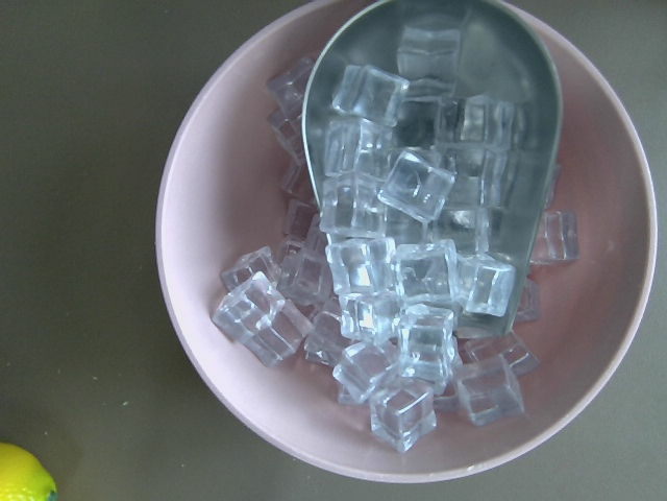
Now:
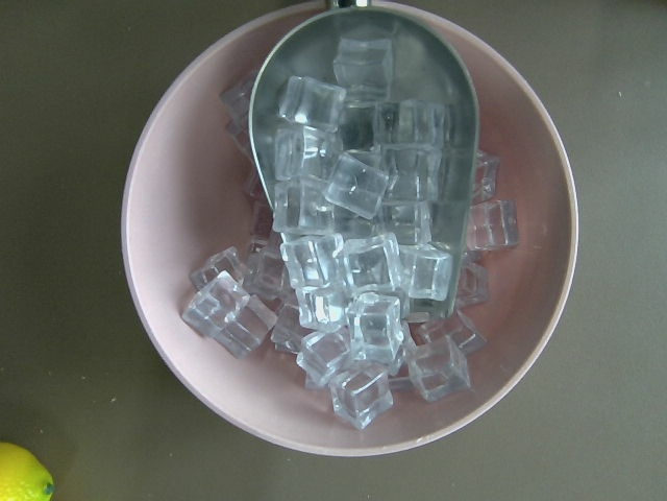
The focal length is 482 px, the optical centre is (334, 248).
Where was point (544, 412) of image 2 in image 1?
[584, 442]
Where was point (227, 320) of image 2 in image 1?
[259, 325]
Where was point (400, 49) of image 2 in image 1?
[470, 41]
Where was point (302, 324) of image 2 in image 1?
[343, 333]
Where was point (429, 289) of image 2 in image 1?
[485, 303]
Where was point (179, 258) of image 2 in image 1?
[211, 255]
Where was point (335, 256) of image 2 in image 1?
[386, 261]
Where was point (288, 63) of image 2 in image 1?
[346, 50]
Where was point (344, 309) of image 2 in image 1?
[392, 320]
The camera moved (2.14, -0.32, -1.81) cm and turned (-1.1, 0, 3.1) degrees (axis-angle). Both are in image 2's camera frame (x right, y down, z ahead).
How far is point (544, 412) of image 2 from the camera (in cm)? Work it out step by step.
Same point in image 1: (584, 442)
Lens distortion: small
Corrected for the turn = (584, 442) rotated by (1.1, 0, -3.1) degrees = (592, 418)
Shift in x = 592 − 544 = 48 px
Pixels from centre = 592 − 334 = 258 px
Depth = (focal length × move right − pixels from centre × move ahead) / shift = (482 × 2.14 − 258 × (-1.81)) / 48 = (1031.48 − (-466.98)) / 48 = 1498.46 / 48 = 31.2 cm
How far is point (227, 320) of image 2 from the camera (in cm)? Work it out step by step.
Same point in image 1: (259, 325)
Lens distortion: small
Corrected for the turn = (259, 325) rotated by (1.1, 0, -3.1) degrees = (263, 319)
Shift in x = 263 − 227 = 36 px
Pixels from centre = 263 − 334 = -71 px
Depth = (focal length × move right − pixels from centre × move ahead) / shift = (482 × 2.14 − (-71) × (-1.81)) / 36 = (1031.48 − 128.51) / 36 = 902.97 / 36 = 25.1 cm
